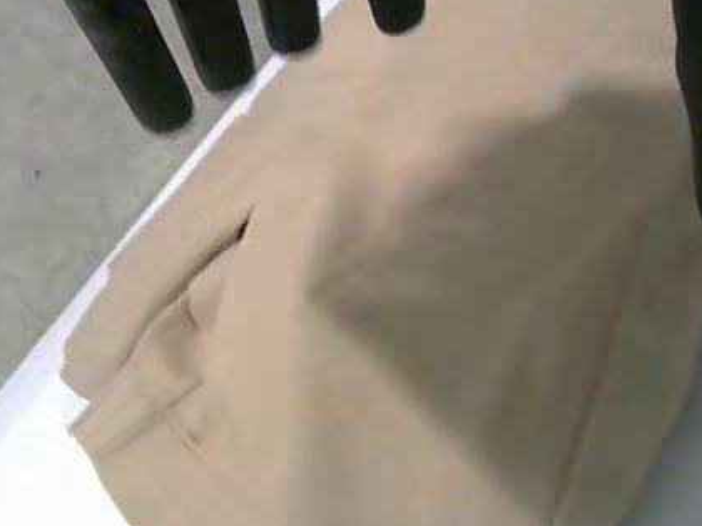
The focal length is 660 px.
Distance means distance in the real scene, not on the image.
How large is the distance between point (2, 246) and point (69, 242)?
5.8cm

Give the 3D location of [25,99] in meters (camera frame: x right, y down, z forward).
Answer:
(-0.301, -0.153, 0.621)

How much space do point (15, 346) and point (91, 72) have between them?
278 millimetres

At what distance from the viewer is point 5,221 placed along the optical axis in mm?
639

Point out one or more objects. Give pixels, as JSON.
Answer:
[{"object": "shorts", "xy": [412, 326]}]

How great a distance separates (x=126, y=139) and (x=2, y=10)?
5.99 inches

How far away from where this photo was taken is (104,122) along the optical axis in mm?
651

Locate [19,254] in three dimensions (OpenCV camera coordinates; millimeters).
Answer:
(-318, -9, 651)

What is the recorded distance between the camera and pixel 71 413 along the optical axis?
19.08 inches

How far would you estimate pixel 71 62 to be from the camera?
0.627 meters

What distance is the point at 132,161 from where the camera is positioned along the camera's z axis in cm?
66.9

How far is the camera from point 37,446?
489 millimetres

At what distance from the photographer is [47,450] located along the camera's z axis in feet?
1.555

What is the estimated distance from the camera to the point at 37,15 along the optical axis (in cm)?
60.8

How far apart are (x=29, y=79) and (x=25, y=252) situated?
0.165 meters
